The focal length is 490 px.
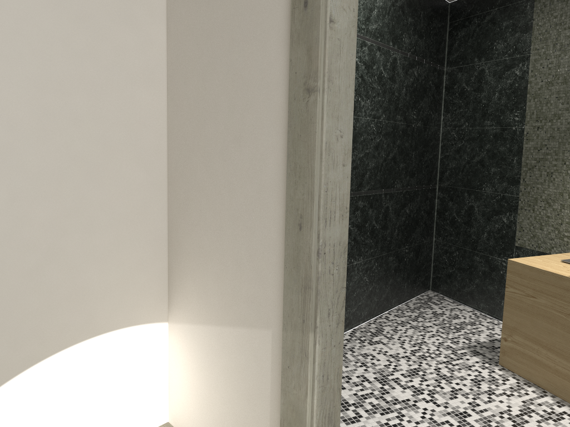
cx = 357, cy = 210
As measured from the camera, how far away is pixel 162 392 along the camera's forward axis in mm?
2395

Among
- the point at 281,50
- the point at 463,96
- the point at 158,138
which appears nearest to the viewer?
the point at 281,50

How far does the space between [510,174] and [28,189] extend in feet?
10.8

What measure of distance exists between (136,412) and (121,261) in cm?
74

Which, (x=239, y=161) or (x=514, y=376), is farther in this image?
(x=514, y=376)

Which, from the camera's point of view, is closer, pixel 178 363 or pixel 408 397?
pixel 178 363

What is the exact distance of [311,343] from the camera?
161cm

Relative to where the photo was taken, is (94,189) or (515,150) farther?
(515,150)

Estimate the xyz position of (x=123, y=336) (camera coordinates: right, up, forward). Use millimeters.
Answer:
(-1055, -569, 2191)

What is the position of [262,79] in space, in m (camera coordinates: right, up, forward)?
(-0.34, 0.46, 1.72)

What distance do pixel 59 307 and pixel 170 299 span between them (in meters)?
0.50

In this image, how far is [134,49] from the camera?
209cm

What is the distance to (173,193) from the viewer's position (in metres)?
2.26

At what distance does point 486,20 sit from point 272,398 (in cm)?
362

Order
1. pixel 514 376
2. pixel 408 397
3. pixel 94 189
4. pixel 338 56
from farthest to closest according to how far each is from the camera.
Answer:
pixel 514 376
pixel 408 397
pixel 94 189
pixel 338 56

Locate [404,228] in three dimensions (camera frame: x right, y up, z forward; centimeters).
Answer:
(42, -16, 434)

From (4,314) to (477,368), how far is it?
2605 mm

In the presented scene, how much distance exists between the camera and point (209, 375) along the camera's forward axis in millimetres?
2129

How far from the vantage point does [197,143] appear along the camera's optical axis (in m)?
2.07

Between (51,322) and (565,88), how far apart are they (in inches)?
134

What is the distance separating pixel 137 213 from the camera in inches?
85.9

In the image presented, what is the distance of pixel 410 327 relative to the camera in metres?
3.89

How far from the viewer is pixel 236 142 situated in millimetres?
1862
